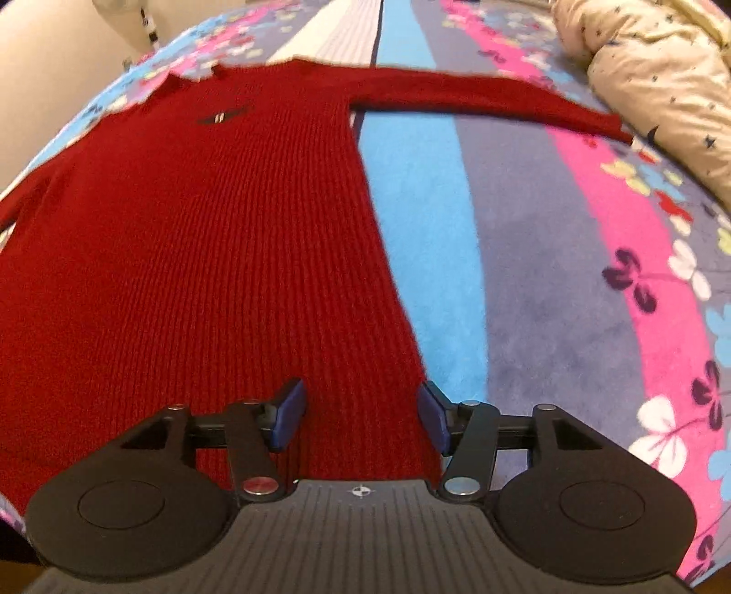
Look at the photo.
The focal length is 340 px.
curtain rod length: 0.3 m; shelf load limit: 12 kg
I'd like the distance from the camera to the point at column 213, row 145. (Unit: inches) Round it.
12
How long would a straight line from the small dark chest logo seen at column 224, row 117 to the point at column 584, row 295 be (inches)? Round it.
17
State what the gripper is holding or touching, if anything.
The gripper's fingers are open and don't appear to be holding anything, though they are right over or near the red shirt.
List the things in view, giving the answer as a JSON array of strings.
["red long-sleeved shirt", "striped floral sheet", "patterned pillow or cushion", "black gripper with two blue-tipped fingers"]
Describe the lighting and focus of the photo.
The scene is evenly lit with soft light, and most of it is reasonably clear.
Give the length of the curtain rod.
The curtain rod is 0.3 m long.
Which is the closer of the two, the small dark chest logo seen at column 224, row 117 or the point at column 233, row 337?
point at column 233, row 337
